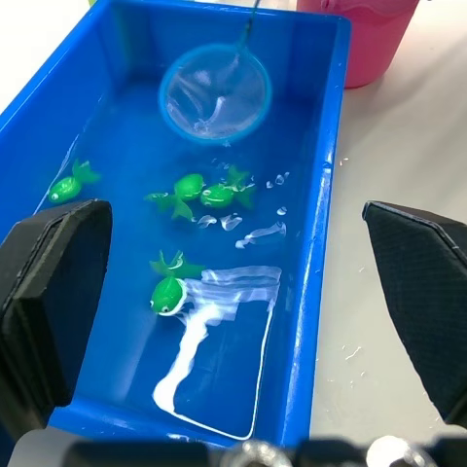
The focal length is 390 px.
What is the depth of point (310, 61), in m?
0.279
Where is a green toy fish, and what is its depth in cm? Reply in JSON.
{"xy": [219, 195], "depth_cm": 24.9}
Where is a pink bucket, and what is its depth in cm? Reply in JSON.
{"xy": [380, 21], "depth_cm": 28.4}
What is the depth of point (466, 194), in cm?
28.2
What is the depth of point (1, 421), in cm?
6.0
